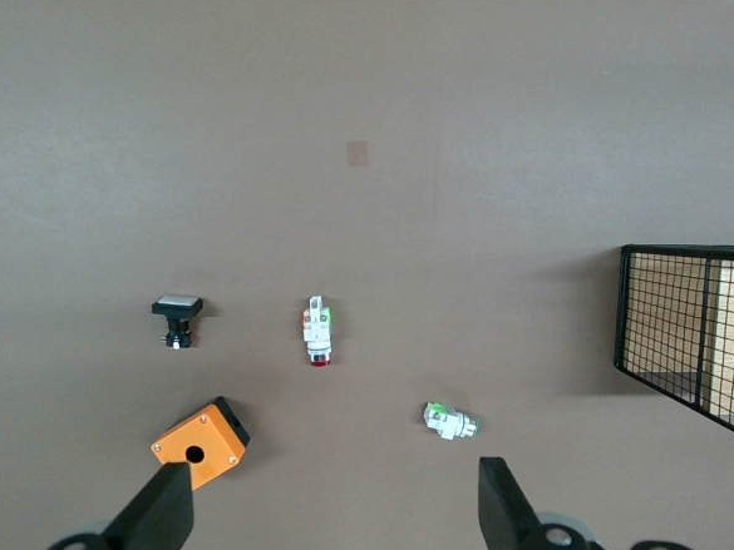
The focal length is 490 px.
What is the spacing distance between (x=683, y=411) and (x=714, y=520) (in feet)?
0.53

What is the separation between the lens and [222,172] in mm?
581

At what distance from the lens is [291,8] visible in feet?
1.84

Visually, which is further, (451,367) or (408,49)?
(451,367)

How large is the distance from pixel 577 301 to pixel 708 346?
0.17 metres

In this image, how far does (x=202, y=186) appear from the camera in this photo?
58.2cm

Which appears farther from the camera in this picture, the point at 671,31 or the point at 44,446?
the point at 44,446

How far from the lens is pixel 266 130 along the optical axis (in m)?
0.58

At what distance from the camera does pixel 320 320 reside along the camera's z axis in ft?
1.87

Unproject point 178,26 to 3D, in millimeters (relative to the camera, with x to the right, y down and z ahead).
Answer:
(-216, -285, 563)

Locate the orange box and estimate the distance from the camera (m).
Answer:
(215,441), 0.546 m

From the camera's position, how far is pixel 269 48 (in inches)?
22.31

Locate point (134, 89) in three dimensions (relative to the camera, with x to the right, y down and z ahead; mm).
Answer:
(-270, -216, 569)

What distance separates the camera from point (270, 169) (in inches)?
22.89

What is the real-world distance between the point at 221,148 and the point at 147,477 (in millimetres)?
429

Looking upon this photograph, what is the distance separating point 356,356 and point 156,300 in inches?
10.09

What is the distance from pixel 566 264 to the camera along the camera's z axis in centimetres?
59.9
